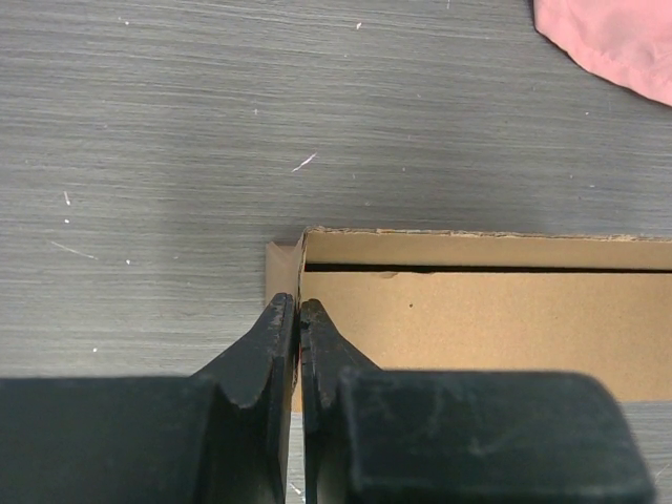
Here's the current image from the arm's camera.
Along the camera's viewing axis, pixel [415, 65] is 15.2 inches out.
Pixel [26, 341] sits 12.9 inches from the camera.
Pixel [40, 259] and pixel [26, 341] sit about 2.5 inches from each other.
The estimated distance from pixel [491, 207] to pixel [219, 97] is 9.6 inches.
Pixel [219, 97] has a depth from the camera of 14.0 inches.
